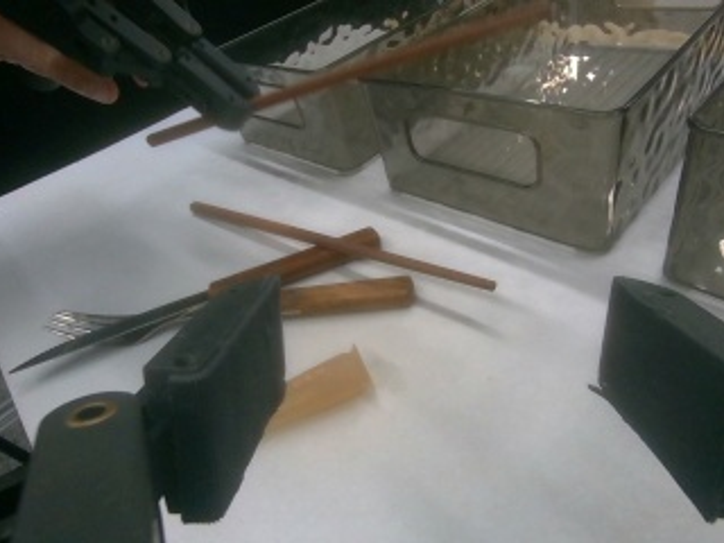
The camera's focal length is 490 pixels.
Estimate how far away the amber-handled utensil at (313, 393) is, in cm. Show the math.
Physical size ≈ 1.9 cm
Opposite edges: (303, 372), (322, 411)
Apparent size = √((322 − 303)² + (411 − 372)²) = 43 px
Depth = focal length × physical size ÷ apparent size = 490 × 1.9 ÷ 43 = 21.7 cm
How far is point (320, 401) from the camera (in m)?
0.20
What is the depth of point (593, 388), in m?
0.19
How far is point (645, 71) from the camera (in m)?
0.38
